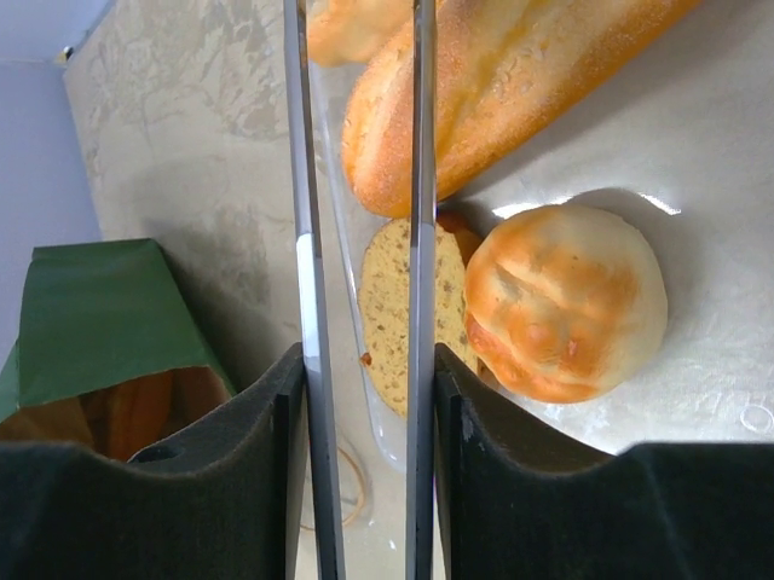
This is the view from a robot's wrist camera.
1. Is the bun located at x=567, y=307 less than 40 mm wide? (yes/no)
No
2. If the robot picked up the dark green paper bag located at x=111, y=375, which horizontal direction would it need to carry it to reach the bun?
right
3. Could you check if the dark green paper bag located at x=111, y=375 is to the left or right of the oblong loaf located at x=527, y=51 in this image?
left
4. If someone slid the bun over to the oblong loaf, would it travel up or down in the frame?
up
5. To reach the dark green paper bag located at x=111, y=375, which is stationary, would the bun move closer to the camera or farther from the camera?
farther
